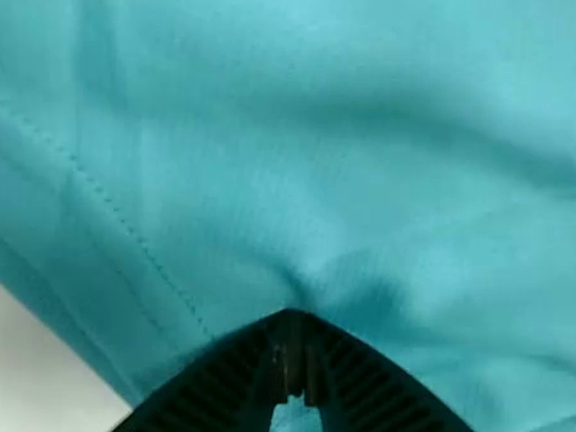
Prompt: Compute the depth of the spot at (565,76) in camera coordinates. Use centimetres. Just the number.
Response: 10.4

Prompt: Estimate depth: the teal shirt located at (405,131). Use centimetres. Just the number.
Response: 11.0

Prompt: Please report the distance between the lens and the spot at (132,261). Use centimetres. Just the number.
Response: 11.8

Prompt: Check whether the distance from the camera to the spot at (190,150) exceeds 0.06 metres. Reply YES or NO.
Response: YES.

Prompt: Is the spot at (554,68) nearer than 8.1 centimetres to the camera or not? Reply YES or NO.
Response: NO.

